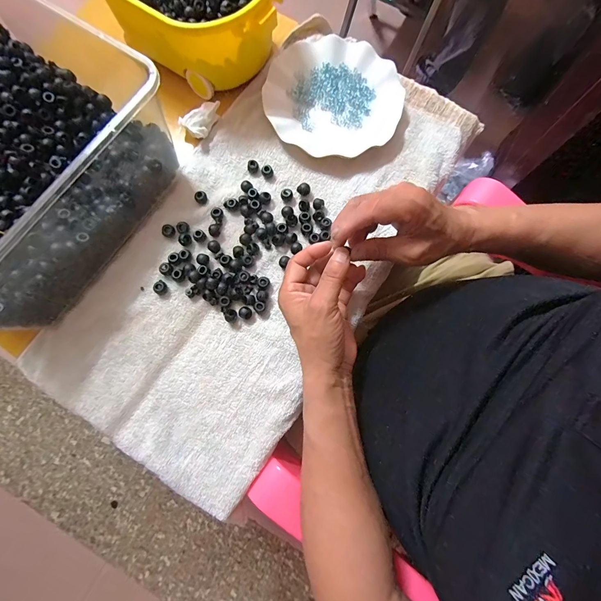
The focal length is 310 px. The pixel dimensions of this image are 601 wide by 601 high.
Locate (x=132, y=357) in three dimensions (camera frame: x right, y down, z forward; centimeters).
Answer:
(-19.6, 6.7, 36.7)

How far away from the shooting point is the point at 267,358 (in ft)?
1.198

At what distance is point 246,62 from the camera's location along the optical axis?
0.399 meters

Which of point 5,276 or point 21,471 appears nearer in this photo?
point 5,276

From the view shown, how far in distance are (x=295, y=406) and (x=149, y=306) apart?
21.1 cm

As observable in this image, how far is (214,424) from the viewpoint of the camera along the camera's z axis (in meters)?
0.349

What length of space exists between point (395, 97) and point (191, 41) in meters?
0.262

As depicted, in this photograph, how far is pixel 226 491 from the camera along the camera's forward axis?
33.4cm

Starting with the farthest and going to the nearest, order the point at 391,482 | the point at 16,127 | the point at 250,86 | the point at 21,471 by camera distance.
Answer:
the point at 21,471, the point at 250,86, the point at 16,127, the point at 391,482

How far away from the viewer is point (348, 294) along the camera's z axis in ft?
1.176

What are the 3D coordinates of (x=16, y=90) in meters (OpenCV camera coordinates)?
(-0.326, -0.241, 0.360)

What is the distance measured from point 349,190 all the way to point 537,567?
0.382 meters

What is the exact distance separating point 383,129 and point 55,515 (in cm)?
110.4

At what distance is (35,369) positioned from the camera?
1.192 ft

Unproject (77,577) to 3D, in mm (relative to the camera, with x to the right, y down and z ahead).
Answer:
(-655, 813, 922)

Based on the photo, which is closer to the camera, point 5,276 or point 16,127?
point 5,276

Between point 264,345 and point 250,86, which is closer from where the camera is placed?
point 264,345

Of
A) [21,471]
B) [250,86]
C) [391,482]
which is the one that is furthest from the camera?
[21,471]

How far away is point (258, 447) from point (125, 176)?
0.343 m

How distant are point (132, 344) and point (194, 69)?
0.354 metres

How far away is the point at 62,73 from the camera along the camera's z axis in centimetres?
36.5

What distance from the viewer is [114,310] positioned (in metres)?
0.378

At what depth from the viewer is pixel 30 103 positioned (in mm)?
364
